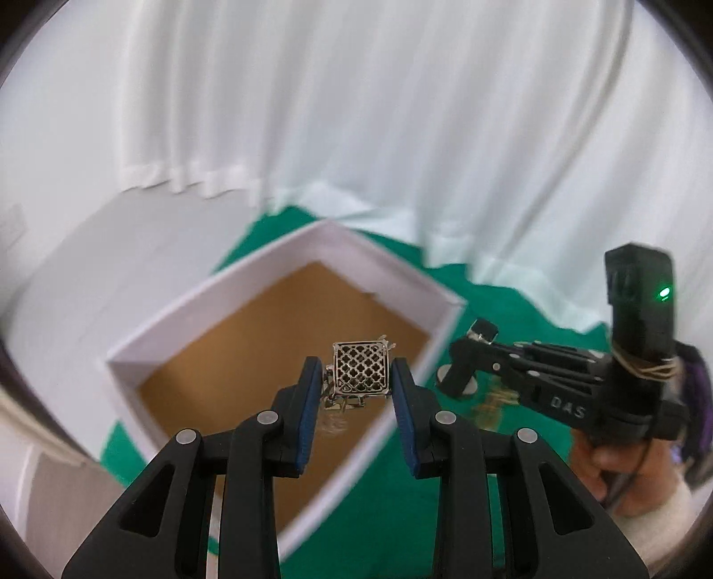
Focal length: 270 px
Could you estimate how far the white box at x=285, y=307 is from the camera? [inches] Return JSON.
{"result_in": 18.3}
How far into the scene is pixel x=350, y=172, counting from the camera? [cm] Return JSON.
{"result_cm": 62.5}
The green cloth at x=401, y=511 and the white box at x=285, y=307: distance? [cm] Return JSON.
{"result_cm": 37.2}
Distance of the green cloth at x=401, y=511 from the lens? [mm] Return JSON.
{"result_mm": 269}
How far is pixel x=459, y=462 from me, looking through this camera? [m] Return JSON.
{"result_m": 0.056}
